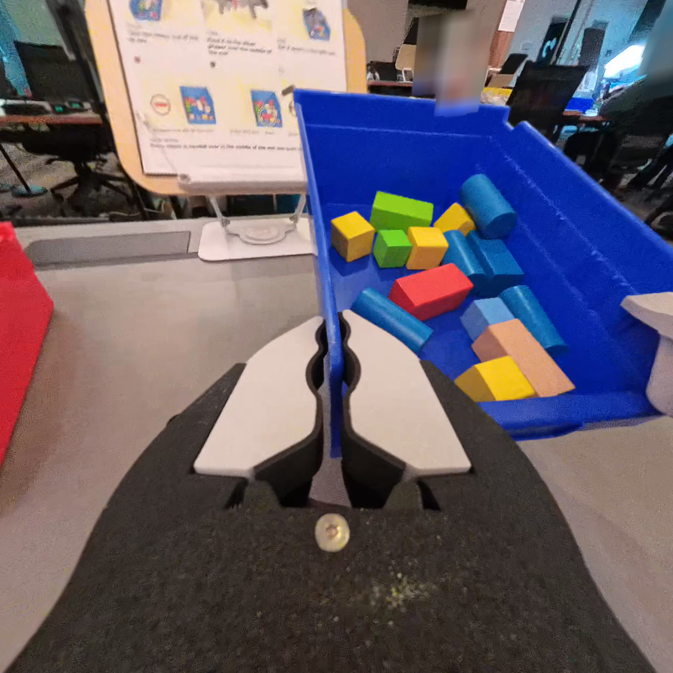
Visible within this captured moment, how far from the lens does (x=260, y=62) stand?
0.373m

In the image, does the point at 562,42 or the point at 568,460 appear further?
the point at 562,42

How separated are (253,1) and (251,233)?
0.296 metres

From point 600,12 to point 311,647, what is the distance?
7.924 metres

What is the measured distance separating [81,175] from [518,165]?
124.88 inches

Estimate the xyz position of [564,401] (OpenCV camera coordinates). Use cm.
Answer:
(11.6, 3.3, 14.4)

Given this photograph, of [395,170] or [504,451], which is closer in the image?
[504,451]

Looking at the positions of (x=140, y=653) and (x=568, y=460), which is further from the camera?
(x=568, y=460)

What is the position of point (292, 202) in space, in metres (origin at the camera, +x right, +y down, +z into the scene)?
(-0.311, -0.954, 2.013)

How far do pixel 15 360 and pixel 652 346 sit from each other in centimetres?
49.5

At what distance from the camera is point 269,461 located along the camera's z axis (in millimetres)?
64

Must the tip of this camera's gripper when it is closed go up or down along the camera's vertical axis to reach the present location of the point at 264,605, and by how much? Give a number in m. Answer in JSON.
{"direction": "down", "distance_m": 0.049}

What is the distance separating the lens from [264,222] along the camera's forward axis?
1.950ft

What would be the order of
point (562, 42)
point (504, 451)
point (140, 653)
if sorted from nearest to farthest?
point (140, 653)
point (504, 451)
point (562, 42)

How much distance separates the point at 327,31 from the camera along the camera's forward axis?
1.269 ft

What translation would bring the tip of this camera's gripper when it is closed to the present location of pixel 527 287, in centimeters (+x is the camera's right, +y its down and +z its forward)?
(16.1, -3.1, 9.4)

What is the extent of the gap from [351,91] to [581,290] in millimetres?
411

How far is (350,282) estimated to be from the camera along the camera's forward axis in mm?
255

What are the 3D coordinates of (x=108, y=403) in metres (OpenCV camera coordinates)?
(-0.218, 0.064, 0.269)

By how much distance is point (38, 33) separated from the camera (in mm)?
3634

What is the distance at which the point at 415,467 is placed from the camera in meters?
0.063

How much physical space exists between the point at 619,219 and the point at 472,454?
0.222 meters

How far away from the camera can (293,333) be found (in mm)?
109

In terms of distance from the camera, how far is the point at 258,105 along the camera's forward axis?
38.1cm

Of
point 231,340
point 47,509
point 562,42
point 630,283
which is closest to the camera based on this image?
point 630,283

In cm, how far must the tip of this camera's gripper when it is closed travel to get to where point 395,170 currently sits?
24.2

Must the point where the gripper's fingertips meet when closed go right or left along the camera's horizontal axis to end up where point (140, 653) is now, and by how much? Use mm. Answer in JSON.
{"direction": "left", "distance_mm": 25}
